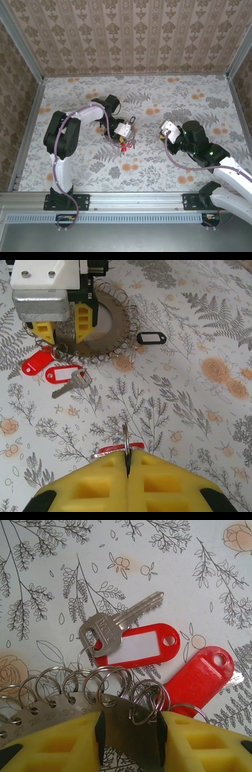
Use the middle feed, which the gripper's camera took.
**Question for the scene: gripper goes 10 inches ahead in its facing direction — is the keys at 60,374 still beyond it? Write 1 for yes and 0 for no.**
0

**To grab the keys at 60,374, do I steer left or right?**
My answer: left.

